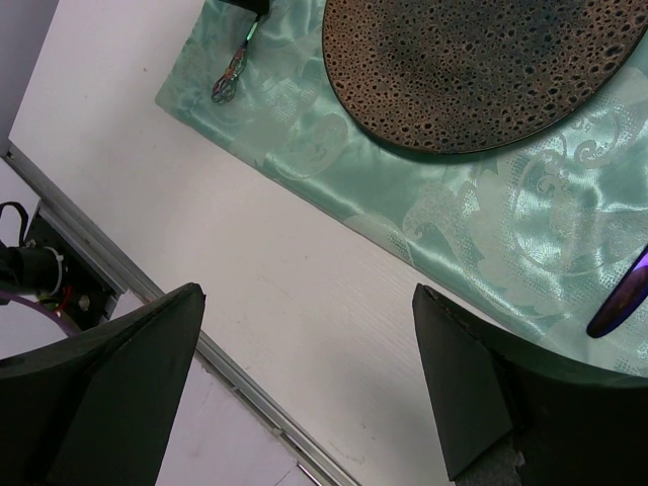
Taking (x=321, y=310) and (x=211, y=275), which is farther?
(x=211, y=275)

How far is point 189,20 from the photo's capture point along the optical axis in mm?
466

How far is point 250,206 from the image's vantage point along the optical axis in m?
0.407

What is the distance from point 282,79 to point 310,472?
0.375 meters

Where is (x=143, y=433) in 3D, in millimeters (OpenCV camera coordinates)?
(-47, 48, 101)

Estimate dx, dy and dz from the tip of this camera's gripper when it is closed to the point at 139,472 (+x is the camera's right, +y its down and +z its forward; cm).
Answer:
(-4.1, 4.0, -5.0)

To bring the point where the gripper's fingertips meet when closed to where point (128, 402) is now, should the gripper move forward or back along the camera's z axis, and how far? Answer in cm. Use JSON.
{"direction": "back", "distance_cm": 5.6}

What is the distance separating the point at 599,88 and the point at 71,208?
616 millimetres

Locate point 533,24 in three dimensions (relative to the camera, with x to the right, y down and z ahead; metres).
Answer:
(0.155, -0.167, 0.291)

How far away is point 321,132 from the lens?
37.0cm

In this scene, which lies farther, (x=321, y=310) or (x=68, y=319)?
(x=68, y=319)

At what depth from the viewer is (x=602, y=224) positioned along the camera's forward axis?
26.8 centimetres

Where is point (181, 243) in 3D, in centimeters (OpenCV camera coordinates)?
(-16.2, -0.6, 44.9)

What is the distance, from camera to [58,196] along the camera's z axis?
569mm

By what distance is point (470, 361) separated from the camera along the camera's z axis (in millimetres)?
94

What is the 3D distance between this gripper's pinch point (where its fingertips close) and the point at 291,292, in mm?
233

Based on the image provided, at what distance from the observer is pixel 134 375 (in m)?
0.096

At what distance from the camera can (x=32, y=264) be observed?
19.14 inches

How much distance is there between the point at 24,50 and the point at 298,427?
715 millimetres

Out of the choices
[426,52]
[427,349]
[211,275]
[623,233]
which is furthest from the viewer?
[211,275]

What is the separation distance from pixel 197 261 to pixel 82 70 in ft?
1.187

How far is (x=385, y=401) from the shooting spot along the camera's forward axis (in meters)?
0.331

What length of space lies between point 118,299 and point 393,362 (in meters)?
0.352

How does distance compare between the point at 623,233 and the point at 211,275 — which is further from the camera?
the point at 211,275

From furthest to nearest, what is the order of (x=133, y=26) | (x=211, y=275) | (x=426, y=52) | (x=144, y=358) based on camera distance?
1. (x=133, y=26)
2. (x=211, y=275)
3. (x=426, y=52)
4. (x=144, y=358)

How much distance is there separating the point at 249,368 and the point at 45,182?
451 millimetres

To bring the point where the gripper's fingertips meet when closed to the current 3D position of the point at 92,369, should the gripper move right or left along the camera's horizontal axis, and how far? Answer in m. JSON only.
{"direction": "left", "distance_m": 0.040}
